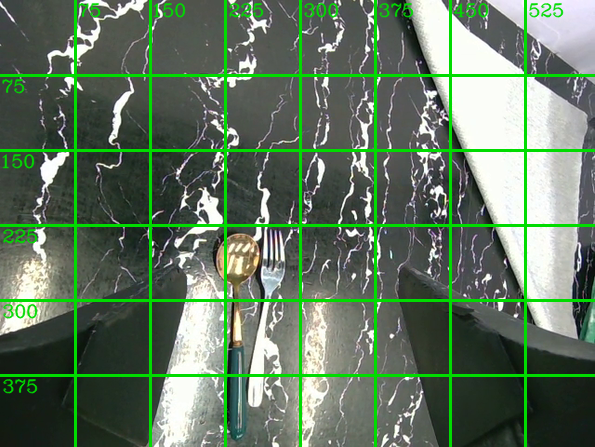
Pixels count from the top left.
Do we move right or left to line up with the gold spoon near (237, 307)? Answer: left
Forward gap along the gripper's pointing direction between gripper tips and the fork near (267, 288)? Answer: 96 mm
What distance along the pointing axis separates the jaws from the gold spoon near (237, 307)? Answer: 78 mm
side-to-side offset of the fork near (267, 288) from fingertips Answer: left 29 mm
